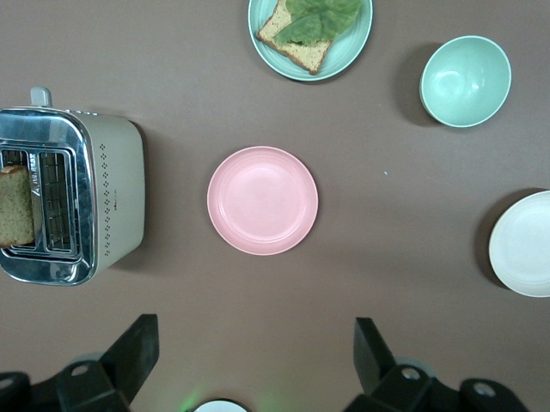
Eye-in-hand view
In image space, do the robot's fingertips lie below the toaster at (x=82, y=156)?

yes

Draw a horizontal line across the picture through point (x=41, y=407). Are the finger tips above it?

yes

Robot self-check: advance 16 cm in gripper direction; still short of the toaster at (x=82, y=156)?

yes

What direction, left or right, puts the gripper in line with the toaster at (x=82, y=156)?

left

